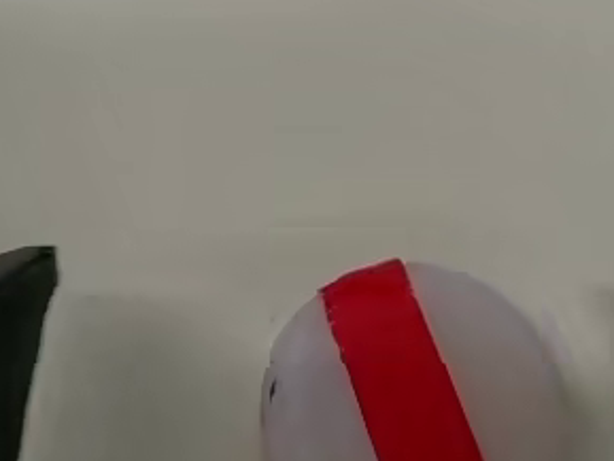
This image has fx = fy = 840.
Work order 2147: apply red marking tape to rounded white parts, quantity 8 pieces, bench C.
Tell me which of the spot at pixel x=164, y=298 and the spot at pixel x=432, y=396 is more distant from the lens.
the spot at pixel x=164, y=298
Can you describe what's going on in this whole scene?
A smooth, whitish rounded object with a bold red band across it sits at the bottom of the view, partly cut off by the frame. Behind it is a plain, pale grey background, and a dark shape pokes in at the left edge.
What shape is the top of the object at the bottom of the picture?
Its top is rounded, like a dome.
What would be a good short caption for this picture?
Close-up with a red stripe
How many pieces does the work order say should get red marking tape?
The work order calls for 8 pieces.
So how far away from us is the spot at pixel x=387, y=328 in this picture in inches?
3.7 in
